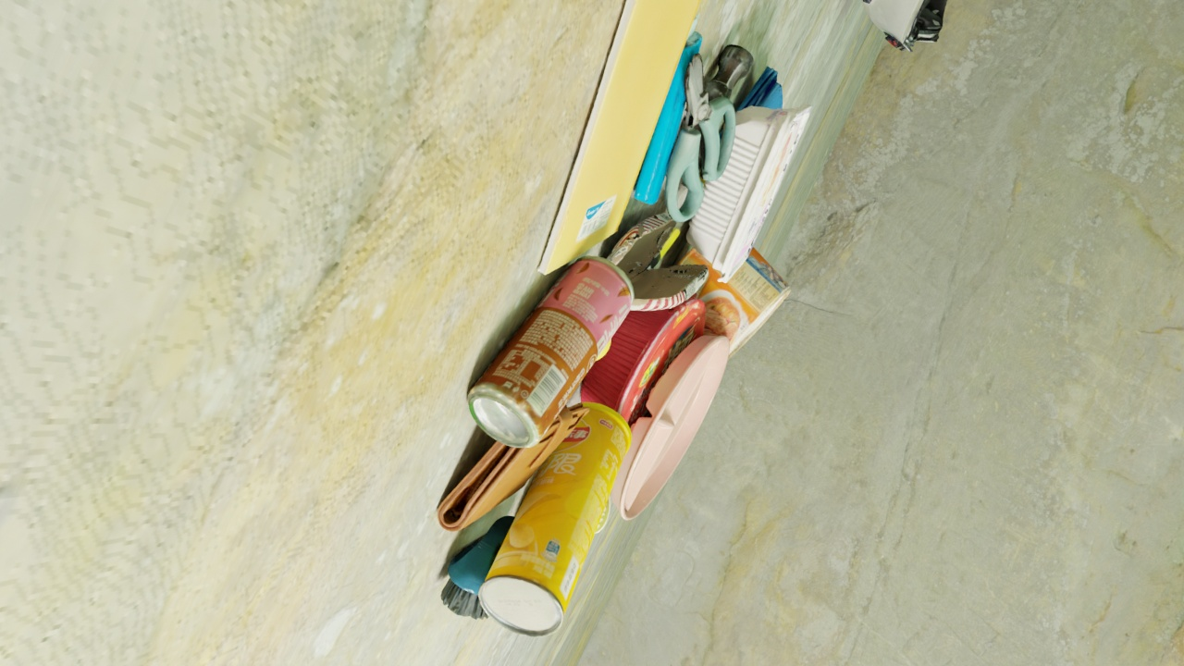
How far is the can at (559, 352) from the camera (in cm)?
59.8
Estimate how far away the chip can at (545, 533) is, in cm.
72.9
